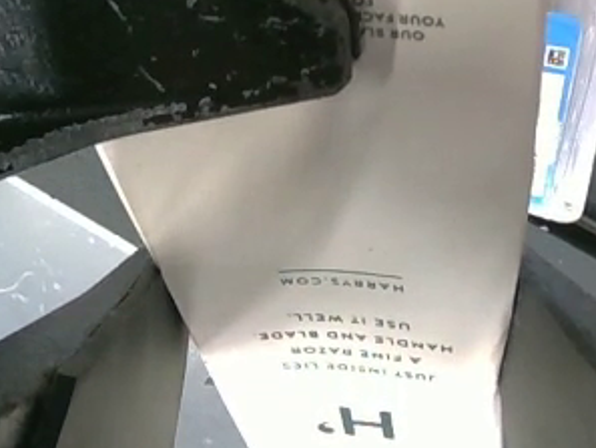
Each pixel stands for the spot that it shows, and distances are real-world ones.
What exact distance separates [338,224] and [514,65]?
36 mm

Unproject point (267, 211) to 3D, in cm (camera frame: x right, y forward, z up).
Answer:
(-0.4, 11.0, 0.2)

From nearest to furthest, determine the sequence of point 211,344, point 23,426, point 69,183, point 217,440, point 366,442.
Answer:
1. point 23,426
2. point 211,344
3. point 366,442
4. point 69,183
5. point 217,440

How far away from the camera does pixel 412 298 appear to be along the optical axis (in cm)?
12.1

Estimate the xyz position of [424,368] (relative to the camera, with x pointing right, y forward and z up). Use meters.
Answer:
(0.022, 0.137, -0.025)

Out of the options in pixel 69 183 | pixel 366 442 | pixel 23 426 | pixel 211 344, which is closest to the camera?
pixel 23 426

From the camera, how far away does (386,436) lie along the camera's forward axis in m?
0.163

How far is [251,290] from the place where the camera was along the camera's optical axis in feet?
0.413

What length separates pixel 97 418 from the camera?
0.297ft

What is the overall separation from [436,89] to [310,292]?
4.7 centimetres

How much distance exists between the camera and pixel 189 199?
0.110 metres

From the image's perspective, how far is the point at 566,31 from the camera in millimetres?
228

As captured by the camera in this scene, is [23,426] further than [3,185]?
No

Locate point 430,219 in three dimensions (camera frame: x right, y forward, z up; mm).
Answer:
(18, 105, 1)

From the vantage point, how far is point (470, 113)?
0.293 ft

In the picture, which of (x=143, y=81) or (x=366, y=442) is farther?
(x=366, y=442)

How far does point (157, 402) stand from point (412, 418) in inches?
2.28

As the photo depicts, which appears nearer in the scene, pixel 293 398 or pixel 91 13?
pixel 91 13

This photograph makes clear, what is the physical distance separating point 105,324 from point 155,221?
0.021m

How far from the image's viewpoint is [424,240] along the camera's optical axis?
0.109 meters

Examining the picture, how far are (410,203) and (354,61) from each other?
0.080 ft

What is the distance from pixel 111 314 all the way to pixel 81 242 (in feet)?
1.017

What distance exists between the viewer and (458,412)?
14.9 cm
